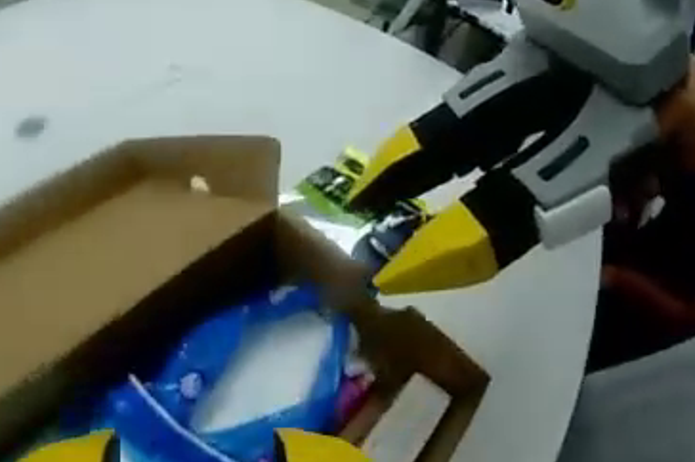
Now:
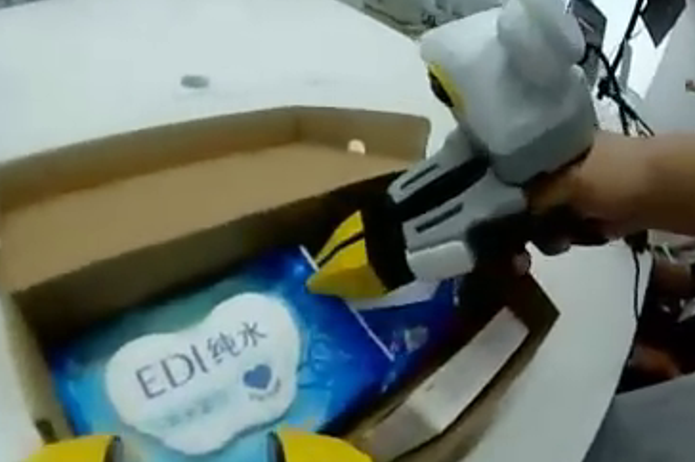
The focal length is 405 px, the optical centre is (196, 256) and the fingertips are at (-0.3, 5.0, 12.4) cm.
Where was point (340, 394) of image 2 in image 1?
out of view
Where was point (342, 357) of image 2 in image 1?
out of view
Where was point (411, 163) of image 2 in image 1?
[263, 202]
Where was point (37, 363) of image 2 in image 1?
out of view
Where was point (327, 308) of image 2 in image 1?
[168, 442]
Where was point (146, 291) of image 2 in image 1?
out of view
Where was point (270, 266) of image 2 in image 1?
[92, 405]
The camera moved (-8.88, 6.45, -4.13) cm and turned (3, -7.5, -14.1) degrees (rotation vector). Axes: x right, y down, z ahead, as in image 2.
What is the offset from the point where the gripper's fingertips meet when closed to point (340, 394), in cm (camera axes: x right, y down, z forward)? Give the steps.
Same point in image 1: out of view, so can't triangulate
Estimated depth ≈ 20.1 cm
Right of the camera ≈ 7.9 cm
Down from the camera ≈ 7.5 cm
From the fingertips = (right, down, depth) - fingertips = (7.9, 7.5, 20.1) - (-0.3, 5.0, 12.4) = (8.2, 2.5, 7.7) cm
Between the fingers? no
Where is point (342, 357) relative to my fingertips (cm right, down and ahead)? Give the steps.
Same point in image 1: out of view, so can't triangulate
Estimated depth ≈ 21.1 cm
Right of the camera ≈ 8.2 cm
Down from the camera ≈ 5.7 cm
From the fingertips = (right, down, depth) - fingertips = (8.2, 5.7, 21.1) - (-0.3, 5.0, 12.4) = (8.5, 0.7, 8.7) cm
Between the fingers? no
